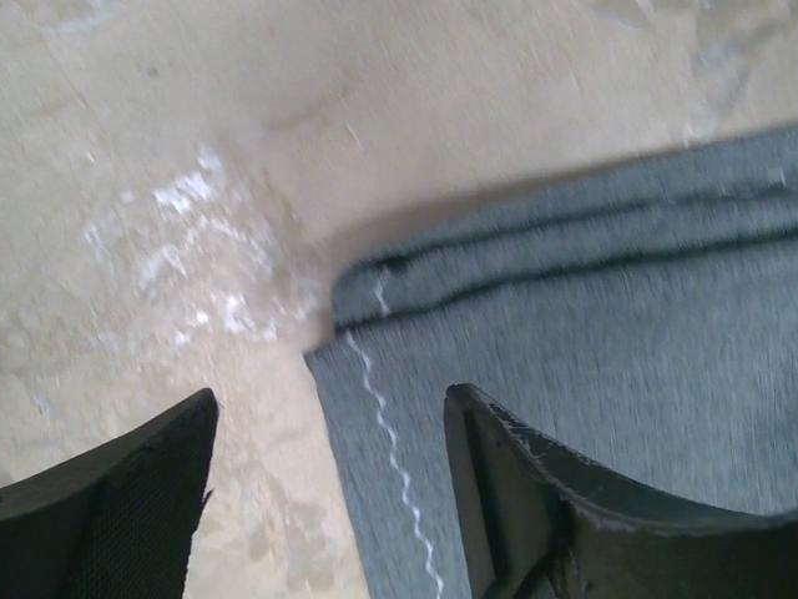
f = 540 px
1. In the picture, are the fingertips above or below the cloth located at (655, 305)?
Below.
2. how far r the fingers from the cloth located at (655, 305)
Approximately 152 mm.
